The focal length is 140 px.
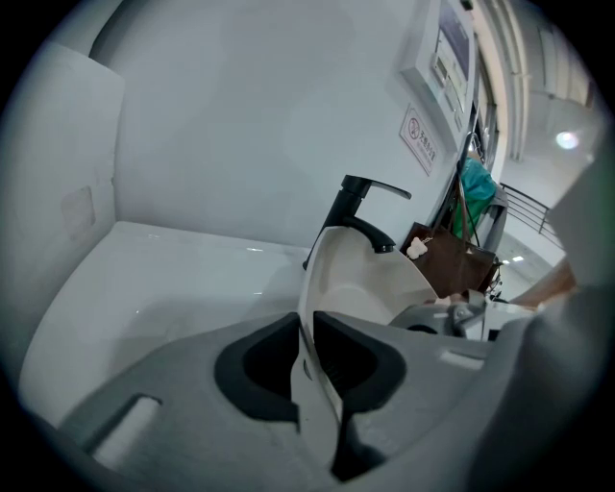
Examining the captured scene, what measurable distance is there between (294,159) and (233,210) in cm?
14.7

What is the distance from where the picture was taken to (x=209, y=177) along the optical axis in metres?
0.201

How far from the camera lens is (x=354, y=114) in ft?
0.776

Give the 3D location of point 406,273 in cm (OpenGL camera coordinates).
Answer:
(20.5, -6.1, -26.1)

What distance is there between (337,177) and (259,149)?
0.552ft

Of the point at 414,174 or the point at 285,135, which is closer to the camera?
the point at 285,135

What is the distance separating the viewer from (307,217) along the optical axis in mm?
315

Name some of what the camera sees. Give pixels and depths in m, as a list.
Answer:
- white wall (241, 116): 0.174 m
- black faucet (345, 206): 0.211 m

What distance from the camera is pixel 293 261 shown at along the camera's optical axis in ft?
0.900

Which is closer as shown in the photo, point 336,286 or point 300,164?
point 336,286

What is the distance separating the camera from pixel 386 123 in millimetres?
270

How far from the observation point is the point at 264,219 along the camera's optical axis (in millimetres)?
278

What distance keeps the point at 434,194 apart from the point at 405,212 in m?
0.229

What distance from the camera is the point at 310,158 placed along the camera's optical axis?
25.4 centimetres

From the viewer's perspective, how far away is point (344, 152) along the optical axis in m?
0.273

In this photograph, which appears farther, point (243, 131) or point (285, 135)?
point (285, 135)

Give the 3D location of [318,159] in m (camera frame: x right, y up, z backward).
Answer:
(0.022, 0.164, -0.261)

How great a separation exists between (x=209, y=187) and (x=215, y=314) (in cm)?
19.7
